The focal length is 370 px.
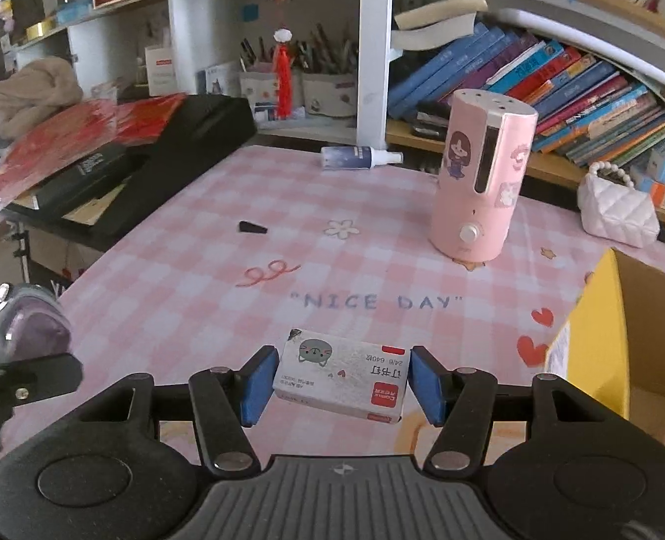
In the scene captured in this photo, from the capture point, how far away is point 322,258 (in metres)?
0.373

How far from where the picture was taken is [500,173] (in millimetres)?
297

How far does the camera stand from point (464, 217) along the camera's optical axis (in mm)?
339

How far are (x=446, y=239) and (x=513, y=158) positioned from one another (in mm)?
111

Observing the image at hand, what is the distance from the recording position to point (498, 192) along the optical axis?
309mm

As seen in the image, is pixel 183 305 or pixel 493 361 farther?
pixel 183 305

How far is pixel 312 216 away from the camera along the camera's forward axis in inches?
16.95

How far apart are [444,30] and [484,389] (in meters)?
0.512

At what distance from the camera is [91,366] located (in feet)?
0.862

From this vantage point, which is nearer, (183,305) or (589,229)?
(183,305)

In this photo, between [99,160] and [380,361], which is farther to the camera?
[99,160]

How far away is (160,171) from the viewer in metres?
0.460

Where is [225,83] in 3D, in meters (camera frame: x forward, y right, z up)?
(0.719, -0.237, 0.410)

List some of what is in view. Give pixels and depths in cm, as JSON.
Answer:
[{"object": "pink checked table", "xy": [166, 254], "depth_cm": 37.7}, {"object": "yellow cardboard box", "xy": [596, 334], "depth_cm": 17.4}, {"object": "staple box", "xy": [342, 381], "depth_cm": 12.6}]

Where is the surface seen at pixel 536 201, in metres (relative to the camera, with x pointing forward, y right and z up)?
(0.476, 0.297, 0.100)

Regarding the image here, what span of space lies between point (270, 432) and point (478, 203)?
0.263m

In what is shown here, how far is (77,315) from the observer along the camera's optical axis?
0.306 meters

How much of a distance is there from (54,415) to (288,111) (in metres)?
0.511
